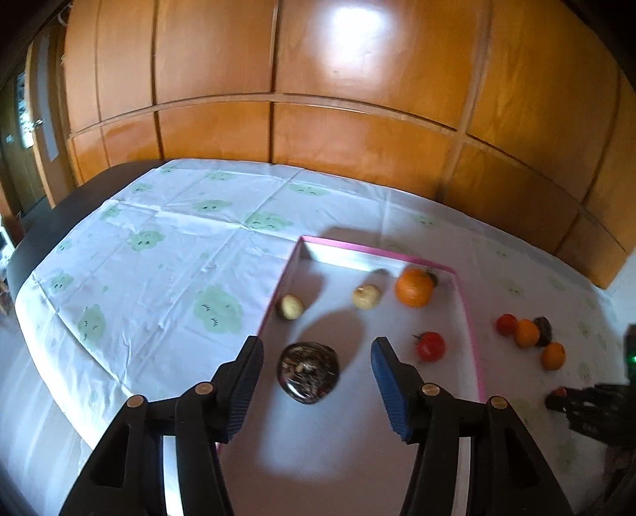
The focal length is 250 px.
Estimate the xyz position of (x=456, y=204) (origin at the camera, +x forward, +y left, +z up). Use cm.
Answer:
(45.1, -30.5, 15.8)

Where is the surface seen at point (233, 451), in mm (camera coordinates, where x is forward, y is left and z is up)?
(135, 60, -125)

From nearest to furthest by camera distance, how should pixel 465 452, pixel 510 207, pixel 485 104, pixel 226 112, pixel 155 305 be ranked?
pixel 465 452 → pixel 155 305 → pixel 485 104 → pixel 510 207 → pixel 226 112

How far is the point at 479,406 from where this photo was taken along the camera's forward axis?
6.4cm

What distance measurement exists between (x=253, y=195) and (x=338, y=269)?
8.32 inches

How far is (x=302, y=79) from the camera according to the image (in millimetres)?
365

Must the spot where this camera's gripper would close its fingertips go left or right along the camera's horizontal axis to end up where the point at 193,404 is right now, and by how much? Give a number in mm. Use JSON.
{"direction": "left", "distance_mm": 39}

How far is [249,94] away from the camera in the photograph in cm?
41.0

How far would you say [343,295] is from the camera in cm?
24.9

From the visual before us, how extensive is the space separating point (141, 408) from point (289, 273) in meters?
0.193

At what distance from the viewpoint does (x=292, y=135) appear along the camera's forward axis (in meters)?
0.457

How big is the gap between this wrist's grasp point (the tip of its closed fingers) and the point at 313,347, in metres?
0.052

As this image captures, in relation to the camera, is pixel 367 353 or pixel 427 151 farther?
pixel 427 151

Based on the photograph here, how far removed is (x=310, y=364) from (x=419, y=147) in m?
0.446

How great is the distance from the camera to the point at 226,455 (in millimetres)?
132

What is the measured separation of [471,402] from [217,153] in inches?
26.03

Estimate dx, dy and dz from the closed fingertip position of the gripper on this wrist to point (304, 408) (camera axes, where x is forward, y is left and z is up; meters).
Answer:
(0.037, 0.009, -0.066)

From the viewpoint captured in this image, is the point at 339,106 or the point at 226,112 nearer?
the point at 339,106

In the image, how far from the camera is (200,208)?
13.76 inches

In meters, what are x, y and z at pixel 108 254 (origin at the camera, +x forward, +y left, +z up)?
(0.267, 0.313, 0.034)

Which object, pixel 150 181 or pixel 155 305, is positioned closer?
pixel 155 305

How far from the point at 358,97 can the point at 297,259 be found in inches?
13.84

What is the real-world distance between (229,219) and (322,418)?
0.937ft

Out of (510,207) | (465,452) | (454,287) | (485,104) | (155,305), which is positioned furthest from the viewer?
(510,207)

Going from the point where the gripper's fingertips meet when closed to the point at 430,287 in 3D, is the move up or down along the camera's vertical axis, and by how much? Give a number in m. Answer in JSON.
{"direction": "up", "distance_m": 0.024}

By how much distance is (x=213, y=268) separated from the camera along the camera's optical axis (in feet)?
0.868

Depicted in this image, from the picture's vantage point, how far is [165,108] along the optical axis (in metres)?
0.453
